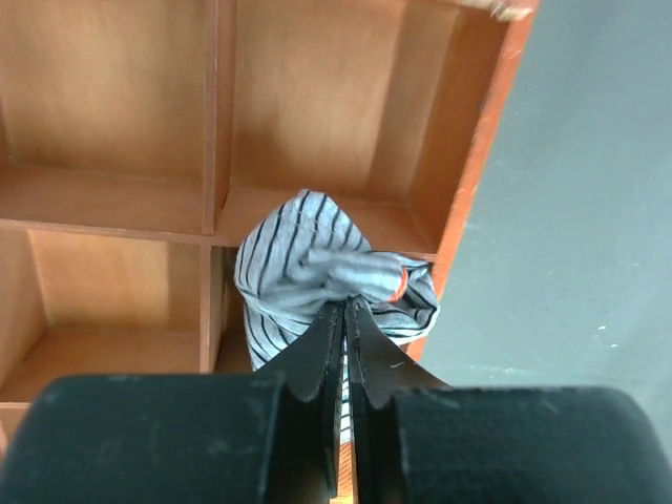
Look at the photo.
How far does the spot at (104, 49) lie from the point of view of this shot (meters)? 0.145
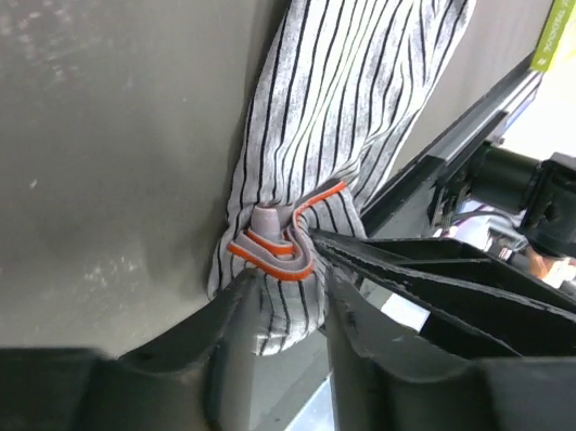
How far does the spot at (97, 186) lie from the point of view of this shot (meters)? 0.114
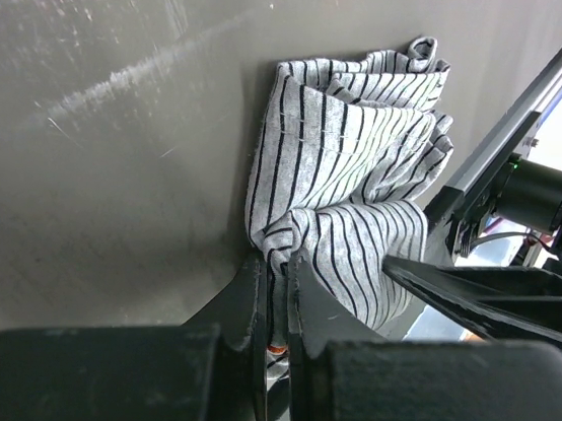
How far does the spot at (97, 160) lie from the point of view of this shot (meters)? 0.090
